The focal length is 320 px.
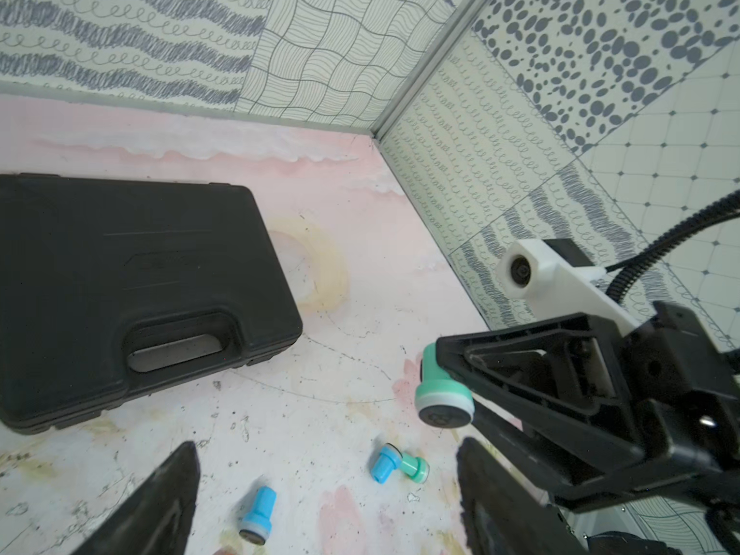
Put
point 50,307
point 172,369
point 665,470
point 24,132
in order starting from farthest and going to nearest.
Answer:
point 24,132 → point 172,369 → point 50,307 → point 665,470

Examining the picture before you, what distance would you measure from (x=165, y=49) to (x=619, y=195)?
0.718 metres

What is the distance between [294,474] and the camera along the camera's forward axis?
12.64 inches

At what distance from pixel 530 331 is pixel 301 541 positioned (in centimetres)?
27.8

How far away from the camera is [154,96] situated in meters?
0.442

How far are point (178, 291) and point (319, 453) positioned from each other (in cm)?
21.5

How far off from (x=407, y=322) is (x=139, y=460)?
1.269ft

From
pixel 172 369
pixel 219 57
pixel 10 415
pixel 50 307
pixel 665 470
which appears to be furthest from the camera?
pixel 219 57

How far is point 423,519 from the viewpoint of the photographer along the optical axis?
0.390 meters

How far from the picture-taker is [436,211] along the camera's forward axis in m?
0.804

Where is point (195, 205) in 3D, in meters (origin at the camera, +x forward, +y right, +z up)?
(0.316, -0.181, 0.070)

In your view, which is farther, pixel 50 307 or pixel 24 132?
pixel 24 132

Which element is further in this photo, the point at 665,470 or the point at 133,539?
the point at 665,470

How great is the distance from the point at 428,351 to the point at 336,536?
25.4 cm

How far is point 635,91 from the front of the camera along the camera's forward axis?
552 millimetres

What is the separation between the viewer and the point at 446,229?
0.798 metres

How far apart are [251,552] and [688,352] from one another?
0.322m

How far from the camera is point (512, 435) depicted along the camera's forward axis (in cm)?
17.2

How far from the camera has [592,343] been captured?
0.551 ft

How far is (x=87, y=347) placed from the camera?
20.7cm

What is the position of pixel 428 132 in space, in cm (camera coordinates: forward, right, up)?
(77.8, 13.0, 31.6)

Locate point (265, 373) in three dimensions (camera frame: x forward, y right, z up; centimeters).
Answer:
(34.8, -11.7, -10.0)

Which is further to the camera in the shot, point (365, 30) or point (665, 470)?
point (365, 30)
